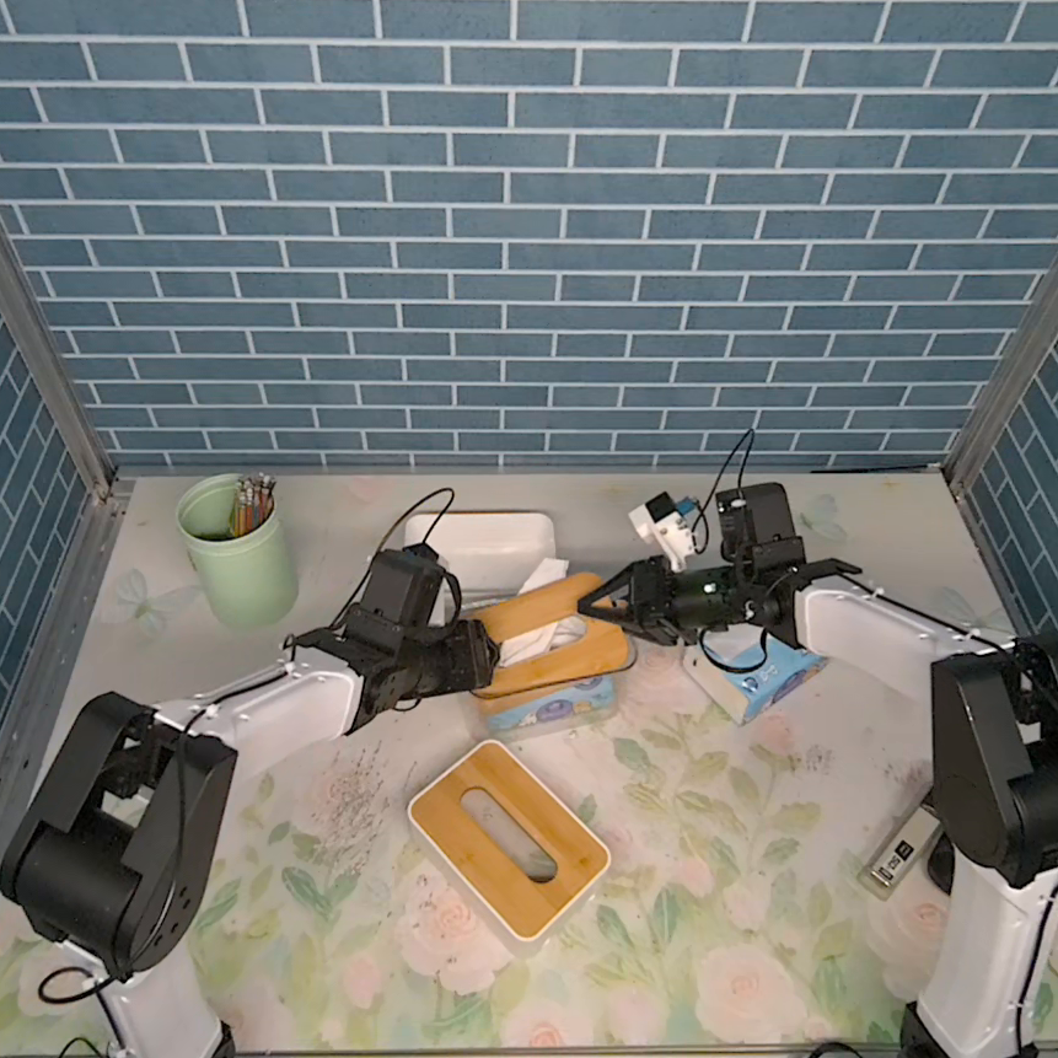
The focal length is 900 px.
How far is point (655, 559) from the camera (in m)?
0.859
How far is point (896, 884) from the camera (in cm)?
86.3
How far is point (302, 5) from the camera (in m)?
0.822
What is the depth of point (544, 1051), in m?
0.790
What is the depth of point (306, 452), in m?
1.250
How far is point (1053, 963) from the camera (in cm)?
83.5
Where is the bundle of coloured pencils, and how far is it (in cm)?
(253, 495), 95.8 cm
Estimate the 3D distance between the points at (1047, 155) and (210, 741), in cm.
99.0
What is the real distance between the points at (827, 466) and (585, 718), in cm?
55.9
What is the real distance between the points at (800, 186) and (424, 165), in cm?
39.7
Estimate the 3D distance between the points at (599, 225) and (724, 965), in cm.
76.1
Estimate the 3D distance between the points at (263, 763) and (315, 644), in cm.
13.3
